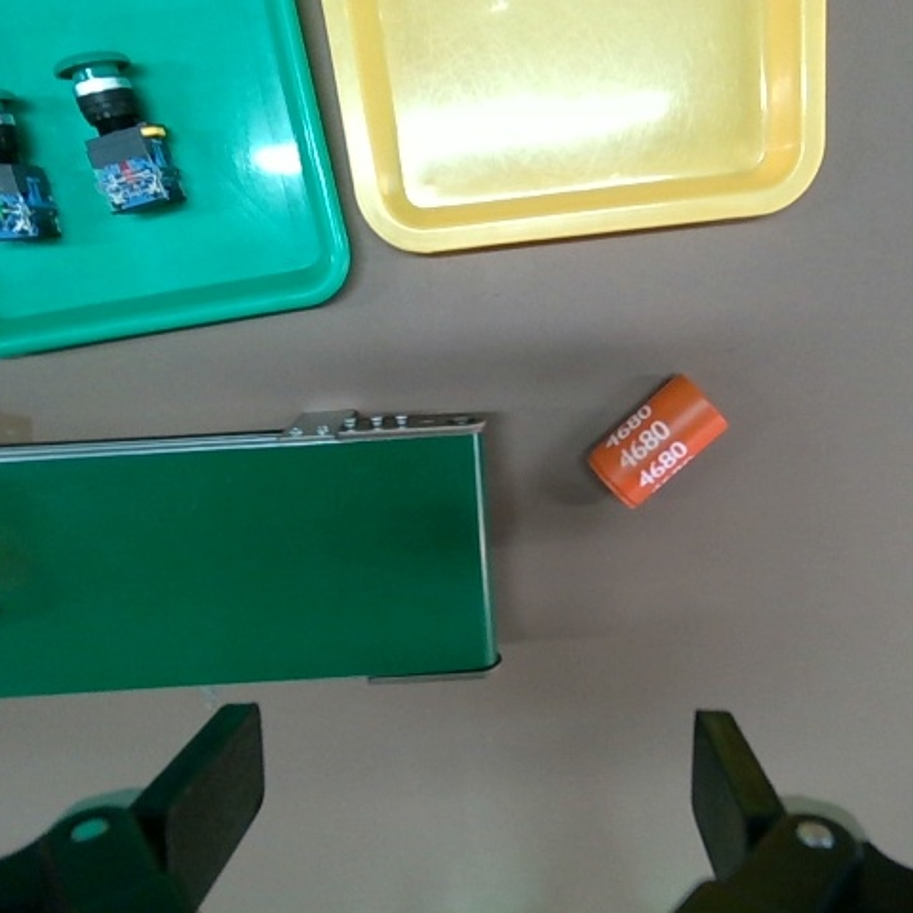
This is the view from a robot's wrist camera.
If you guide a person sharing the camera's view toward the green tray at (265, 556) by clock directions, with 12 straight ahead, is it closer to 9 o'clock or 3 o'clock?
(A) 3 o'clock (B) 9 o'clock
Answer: B
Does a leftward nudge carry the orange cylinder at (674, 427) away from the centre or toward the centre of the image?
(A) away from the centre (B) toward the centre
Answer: B
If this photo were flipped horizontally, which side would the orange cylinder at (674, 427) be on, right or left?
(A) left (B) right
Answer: A
